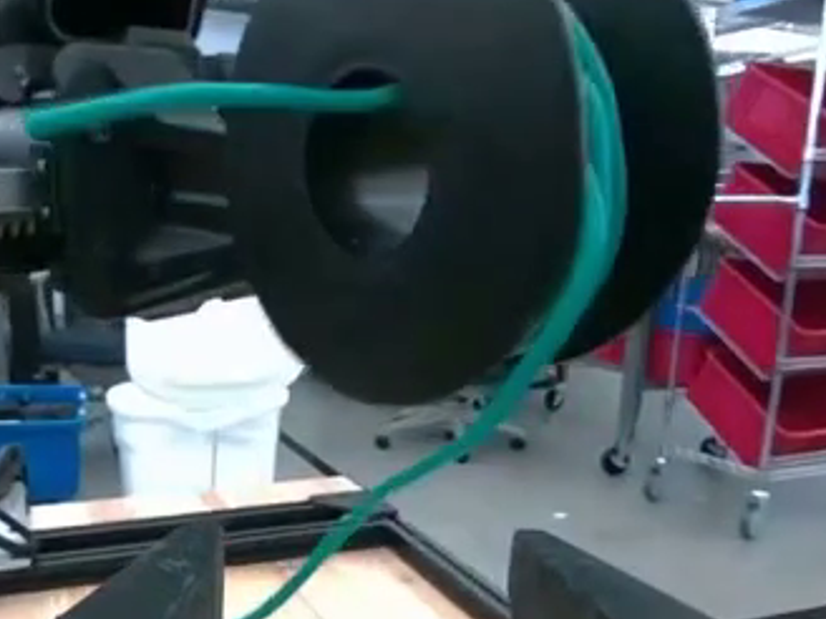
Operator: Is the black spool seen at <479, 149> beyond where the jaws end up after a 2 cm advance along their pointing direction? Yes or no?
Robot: No
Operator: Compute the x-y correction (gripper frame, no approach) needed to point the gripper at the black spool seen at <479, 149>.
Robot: Right 1.2 cm / up 5.2 cm
